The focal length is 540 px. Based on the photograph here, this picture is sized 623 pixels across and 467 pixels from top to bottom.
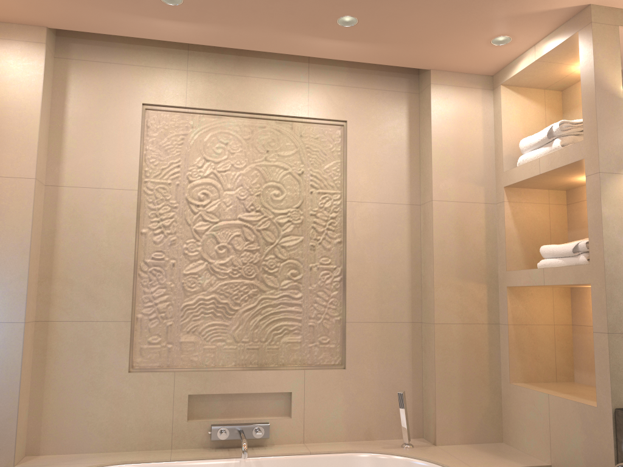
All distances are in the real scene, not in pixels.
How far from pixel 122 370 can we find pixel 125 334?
16cm

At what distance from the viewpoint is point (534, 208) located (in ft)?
9.42

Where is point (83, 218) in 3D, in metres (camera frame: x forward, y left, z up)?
(2.59, 1.10, 0.07)

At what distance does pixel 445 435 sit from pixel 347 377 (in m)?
0.56

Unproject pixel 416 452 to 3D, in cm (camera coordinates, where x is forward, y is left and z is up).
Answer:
(257, -50, -104)

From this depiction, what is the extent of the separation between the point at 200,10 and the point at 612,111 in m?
1.79

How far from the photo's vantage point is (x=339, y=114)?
9.63 feet

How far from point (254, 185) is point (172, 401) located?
1.14m

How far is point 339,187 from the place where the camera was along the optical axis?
2.92m

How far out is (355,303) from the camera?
2.83 m

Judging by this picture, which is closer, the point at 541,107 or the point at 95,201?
the point at 95,201

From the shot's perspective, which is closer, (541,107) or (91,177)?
(91,177)

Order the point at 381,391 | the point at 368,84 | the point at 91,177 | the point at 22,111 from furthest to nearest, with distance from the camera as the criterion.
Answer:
the point at 368,84 → the point at 381,391 → the point at 91,177 → the point at 22,111

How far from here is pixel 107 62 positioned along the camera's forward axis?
106 inches

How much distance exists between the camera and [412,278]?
2.92 m

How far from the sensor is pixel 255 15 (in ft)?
7.82

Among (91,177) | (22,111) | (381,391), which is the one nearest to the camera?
(22,111)

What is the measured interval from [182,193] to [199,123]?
0.38 meters

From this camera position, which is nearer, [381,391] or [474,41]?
[474,41]

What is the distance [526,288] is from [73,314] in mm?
2253

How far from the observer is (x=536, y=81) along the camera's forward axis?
2869 mm

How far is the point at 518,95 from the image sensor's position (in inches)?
115

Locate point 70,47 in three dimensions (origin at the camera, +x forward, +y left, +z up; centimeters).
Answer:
(267, 119, 92)
